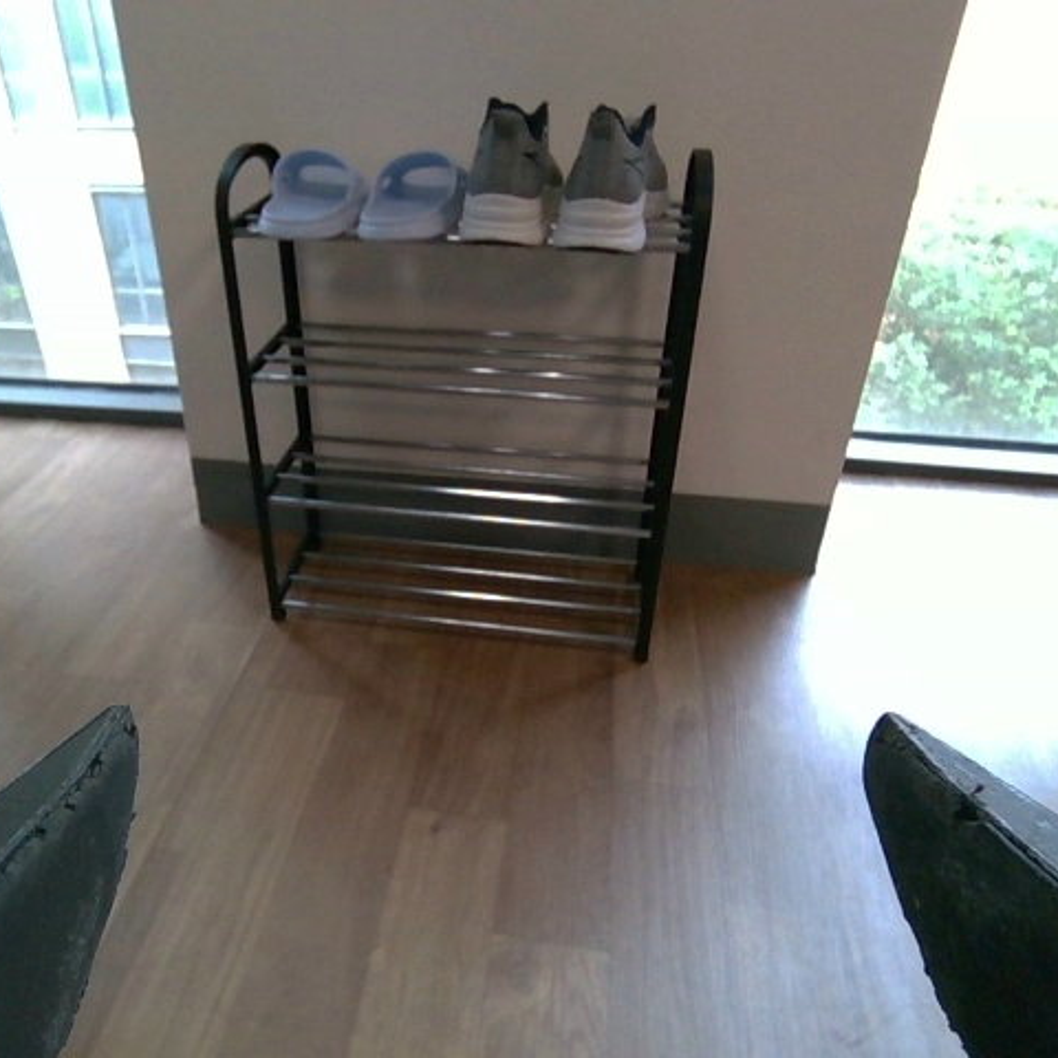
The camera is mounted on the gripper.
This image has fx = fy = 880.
If you packed items into a bag while scanning the picture left to right, would the pale blue slides at (360, 197) go in after the grey sneakers at (607, 168)? no
For a narrow frame that holds only half the photo, left or right, which half should go in so the pale blue slides at (360, 197) is included? left
